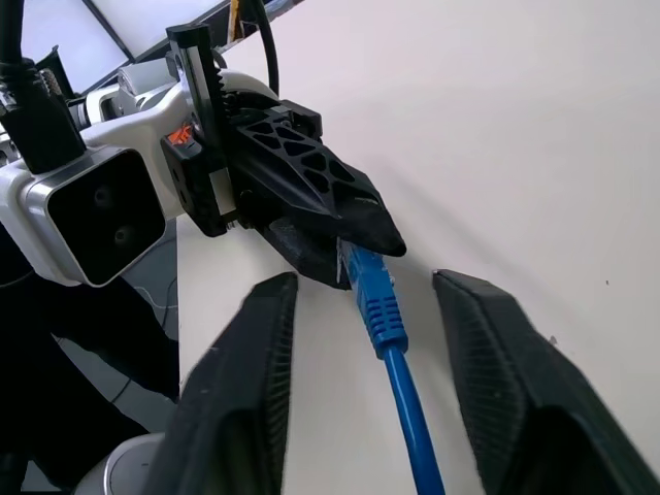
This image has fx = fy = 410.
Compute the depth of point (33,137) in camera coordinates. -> 5.2 inches or so.
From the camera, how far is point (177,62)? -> It's about 5.7 inches away.
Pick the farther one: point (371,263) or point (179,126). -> The more distant is point (179,126).
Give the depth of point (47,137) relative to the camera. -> The depth is 5.4 inches.
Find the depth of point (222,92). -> It's roughly 5.6 inches from the lens.
